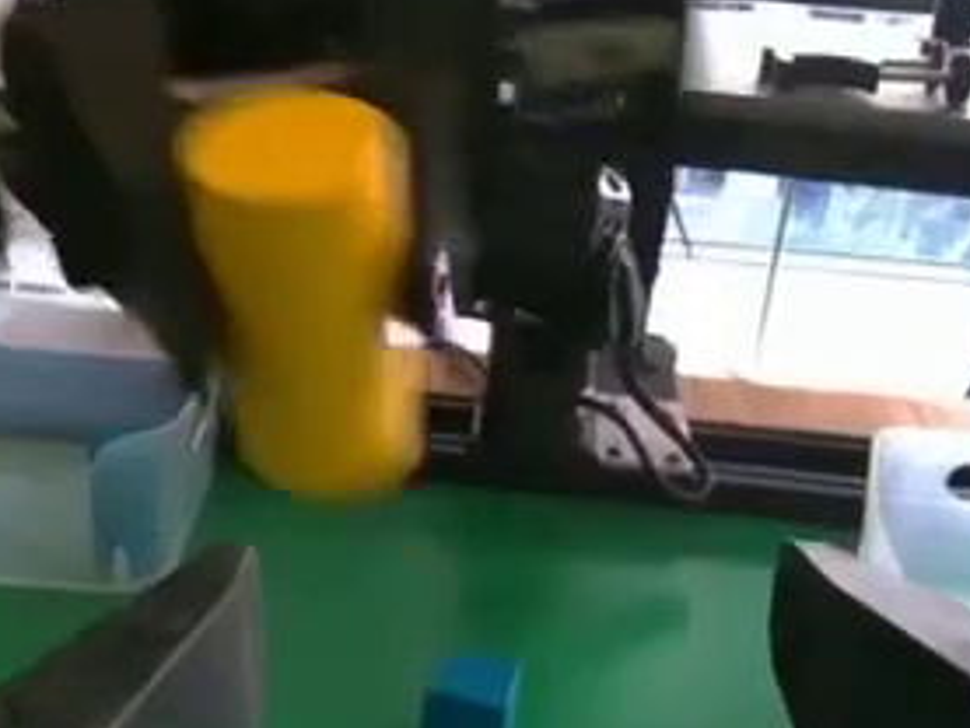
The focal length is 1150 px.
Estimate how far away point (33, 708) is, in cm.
7.2
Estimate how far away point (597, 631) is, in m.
0.486
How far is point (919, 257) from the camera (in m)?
3.187
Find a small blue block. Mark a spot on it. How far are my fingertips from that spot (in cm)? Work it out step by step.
Where the fingertips would meet: at (538, 593), depth ≈ 10.9 cm
Small blue block: at (474, 715), depth ≈ 39.8 cm
Ahead = object depth - fingertip depth = 39.8 - 10.9 = 28.9 cm
Right of the fingertips ≈ 0.6 cm
Down from the fingertips ≈ 9.2 cm
Distance = sqrt(ahead^2 + right^2 + down^2) = sqrt(28.9^2 + 0.6^2 + 9.2^2) = 30.3 cm
